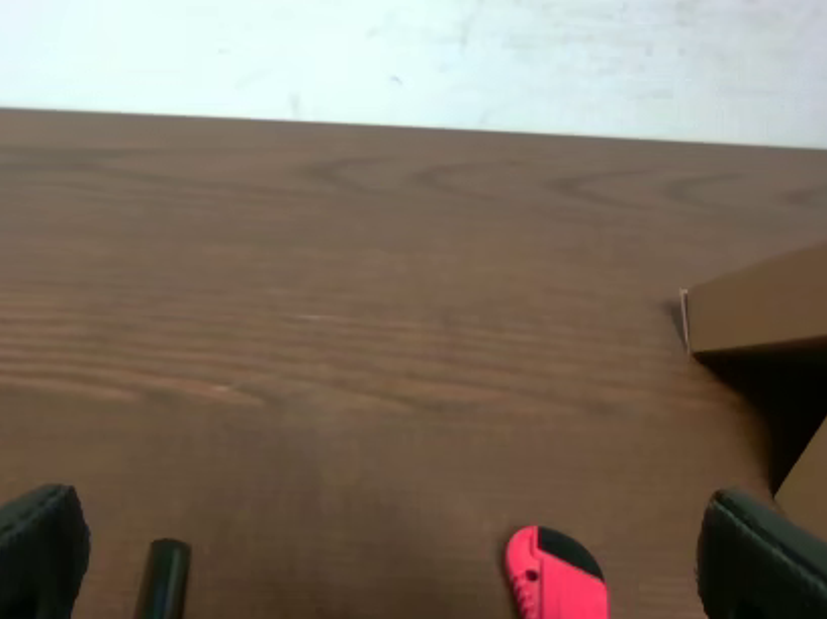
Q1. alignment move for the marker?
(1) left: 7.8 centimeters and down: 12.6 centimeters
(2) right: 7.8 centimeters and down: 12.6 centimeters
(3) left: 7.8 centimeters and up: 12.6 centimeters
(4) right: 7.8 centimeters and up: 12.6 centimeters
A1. (1)

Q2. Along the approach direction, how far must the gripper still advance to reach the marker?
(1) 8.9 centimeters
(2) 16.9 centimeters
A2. (1)

